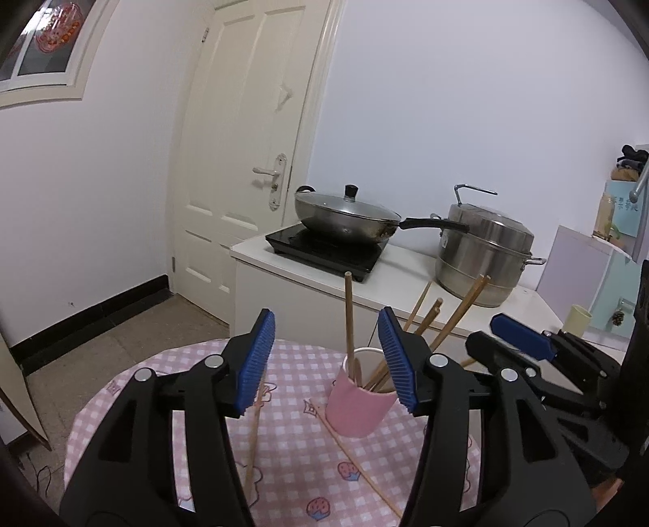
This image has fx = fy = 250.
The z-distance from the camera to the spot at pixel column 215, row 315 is 56.8 in.
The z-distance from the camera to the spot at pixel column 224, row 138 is 43.7 in.
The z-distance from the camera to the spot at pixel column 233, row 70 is 39.4 in.
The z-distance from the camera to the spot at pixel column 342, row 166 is 37.4 in.
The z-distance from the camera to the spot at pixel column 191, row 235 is 53.3 in.
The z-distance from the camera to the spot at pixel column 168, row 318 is 50.9 in.
